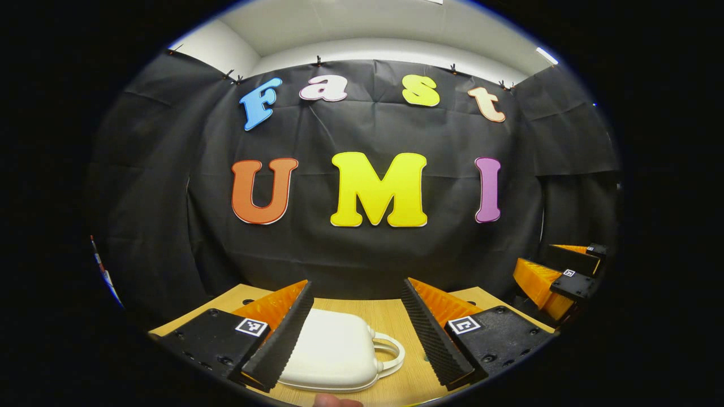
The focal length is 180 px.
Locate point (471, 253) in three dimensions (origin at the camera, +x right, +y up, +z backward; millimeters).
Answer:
(461, -227, -625)

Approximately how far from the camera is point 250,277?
24.44 inches

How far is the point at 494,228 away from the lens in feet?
2.031

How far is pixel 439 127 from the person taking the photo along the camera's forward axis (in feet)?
2.071

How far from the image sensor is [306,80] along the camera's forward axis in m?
0.626

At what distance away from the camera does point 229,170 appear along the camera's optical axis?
621 mm

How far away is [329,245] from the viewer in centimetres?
62.3

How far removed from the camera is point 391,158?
2.059 ft

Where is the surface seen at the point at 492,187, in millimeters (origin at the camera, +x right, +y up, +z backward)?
(566, 87, -617)

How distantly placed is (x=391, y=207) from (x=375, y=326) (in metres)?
0.467

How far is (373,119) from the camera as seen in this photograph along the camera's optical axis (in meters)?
0.627

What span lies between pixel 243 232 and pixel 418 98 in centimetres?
99.2

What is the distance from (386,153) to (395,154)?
0.034 m

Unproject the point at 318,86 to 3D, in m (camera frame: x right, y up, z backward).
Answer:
(-0.194, 0.615, -0.625)

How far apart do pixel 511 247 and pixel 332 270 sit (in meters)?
0.832

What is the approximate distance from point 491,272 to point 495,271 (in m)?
0.026

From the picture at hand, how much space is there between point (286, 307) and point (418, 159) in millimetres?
655

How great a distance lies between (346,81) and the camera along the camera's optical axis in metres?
0.626
